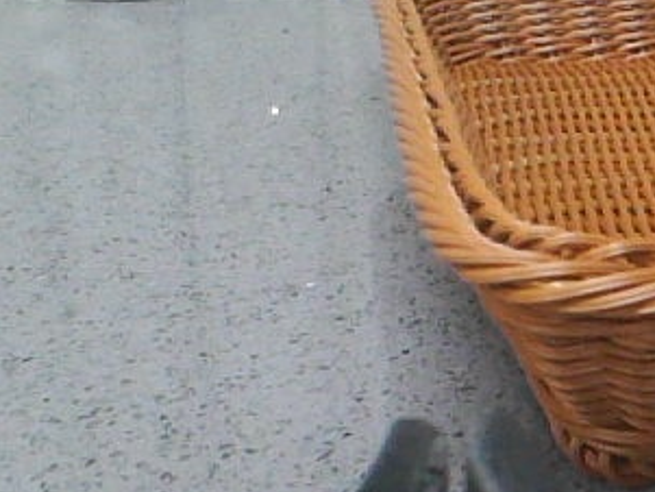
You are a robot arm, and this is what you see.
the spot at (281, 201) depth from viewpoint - 37.5 centimetres
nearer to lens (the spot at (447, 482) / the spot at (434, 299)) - the spot at (447, 482)
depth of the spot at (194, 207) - 37.3 centimetres
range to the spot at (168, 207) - 37.4 centimetres
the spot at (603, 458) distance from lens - 22.3 centimetres
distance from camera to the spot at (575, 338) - 19.9 centimetres
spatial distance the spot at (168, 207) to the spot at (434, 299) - 11.1 centimetres
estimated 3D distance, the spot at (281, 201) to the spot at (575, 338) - 18.9 centimetres
